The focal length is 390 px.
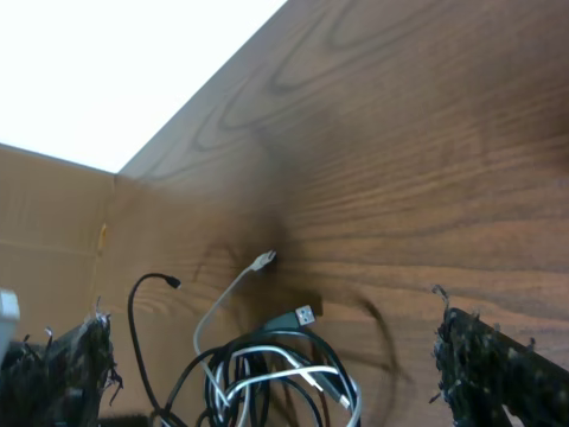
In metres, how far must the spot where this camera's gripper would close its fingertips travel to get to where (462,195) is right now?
0.170

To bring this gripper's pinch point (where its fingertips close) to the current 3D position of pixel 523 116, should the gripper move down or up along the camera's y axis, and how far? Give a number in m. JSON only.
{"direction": "up", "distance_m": 0.084}

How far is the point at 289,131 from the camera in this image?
14.76 inches

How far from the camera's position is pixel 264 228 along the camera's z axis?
372mm

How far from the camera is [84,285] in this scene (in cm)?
91.1

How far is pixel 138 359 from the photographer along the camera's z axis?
564mm

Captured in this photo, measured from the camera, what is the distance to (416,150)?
252mm

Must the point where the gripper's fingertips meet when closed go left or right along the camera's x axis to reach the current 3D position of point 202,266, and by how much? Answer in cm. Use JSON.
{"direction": "left", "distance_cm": 9.5}

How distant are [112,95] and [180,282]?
36.2cm

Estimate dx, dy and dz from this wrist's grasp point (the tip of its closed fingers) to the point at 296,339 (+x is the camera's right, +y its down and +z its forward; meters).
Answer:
(0.015, 0.063, 0.204)

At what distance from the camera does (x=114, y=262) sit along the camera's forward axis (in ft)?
2.656

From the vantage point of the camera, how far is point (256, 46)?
0.475m

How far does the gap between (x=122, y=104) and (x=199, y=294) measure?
408 millimetres

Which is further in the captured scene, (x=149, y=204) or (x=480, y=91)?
(x=149, y=204)

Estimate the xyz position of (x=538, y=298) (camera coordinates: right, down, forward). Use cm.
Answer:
(11.5, 3.9, 18.0)

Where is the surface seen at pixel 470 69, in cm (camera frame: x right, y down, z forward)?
(11.0, -8.6, 23.4)

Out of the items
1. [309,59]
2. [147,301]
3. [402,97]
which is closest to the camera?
[402,97]

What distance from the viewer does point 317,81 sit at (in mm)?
356

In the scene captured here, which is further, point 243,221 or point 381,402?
point 243,221

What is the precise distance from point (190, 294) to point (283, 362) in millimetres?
225

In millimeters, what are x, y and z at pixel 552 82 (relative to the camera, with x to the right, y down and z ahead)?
(132, -65, 196)

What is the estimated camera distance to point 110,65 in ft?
1.850

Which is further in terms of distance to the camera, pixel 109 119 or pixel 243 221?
pixel 109 119

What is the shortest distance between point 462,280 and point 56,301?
36.35 inches

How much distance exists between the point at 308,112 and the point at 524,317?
0.789 feet

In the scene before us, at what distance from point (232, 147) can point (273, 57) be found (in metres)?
0.113

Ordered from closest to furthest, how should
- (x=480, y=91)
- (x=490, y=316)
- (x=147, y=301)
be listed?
(x=490, y=316), (x=480, y=91), (x=147, y=301)
